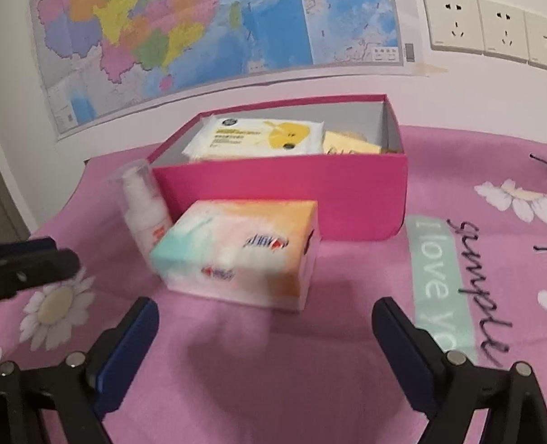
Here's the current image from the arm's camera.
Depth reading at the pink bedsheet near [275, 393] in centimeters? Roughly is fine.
approximately 16 centimetres
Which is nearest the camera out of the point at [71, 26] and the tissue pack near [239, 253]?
the tissue pack near [239, 253]
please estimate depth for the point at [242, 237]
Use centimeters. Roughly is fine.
approximately 21 centimetres
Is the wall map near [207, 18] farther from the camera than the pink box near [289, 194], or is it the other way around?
the wall map
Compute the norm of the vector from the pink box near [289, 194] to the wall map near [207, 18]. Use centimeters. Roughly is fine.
approximately 35 centimetres
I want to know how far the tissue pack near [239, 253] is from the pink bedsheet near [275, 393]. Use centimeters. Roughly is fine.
approximately 10 centimetres
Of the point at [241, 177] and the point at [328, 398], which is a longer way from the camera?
the point at [241, 177]
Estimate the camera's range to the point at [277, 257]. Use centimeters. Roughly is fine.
approximately 19 centimetres
